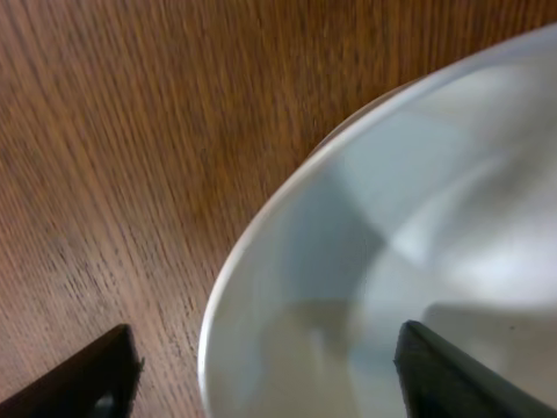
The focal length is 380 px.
Q: How far left/right, up/down and in/out from the fingertips is the white bowl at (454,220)?
A: 4.7 cm to the right, 2.8 cm up and 1.4 cm forward, relative to the hand.
